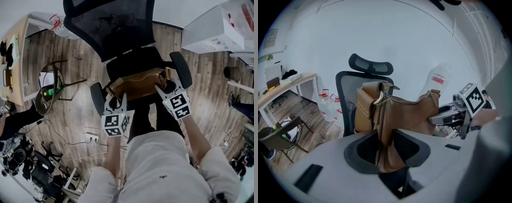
Looking at this photo, what's the depth of point [335, 66] (cm)?
59.9cm

How far does point [431, 86] lie from the point of view of this shot (cm)?
69.9cm

What is the distance between the camera and point [343, 92] (cm)?
39.5cm

Is point [415, 107] more in the foreground than point [403, 52]? Write 1 for yes and 0 for no.
1

